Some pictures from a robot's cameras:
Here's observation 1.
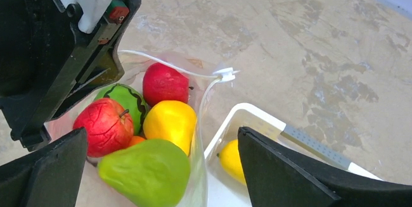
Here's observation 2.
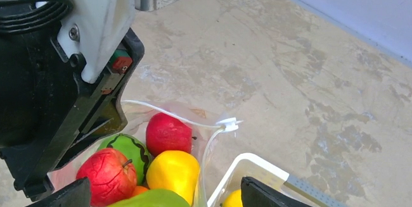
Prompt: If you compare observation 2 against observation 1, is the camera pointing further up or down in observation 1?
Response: down

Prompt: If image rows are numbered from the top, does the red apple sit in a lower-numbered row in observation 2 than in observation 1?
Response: no

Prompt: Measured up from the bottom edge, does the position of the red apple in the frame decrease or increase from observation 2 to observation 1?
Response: increase

